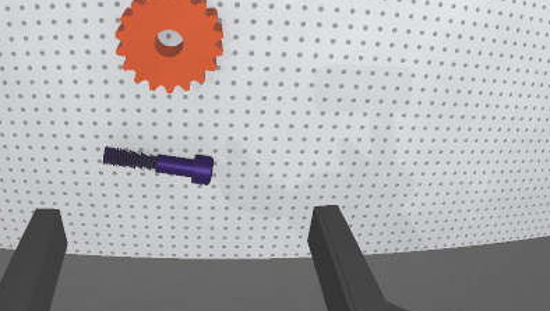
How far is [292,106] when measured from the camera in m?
0.273

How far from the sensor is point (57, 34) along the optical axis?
8.87 inches

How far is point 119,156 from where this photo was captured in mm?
260

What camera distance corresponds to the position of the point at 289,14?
0.241m

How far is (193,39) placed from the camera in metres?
0.223

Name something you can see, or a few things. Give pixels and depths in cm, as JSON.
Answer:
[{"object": "gear", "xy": [162, 56], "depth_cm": 22.5}, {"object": "bolt", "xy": [164, 163], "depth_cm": 26.6}]
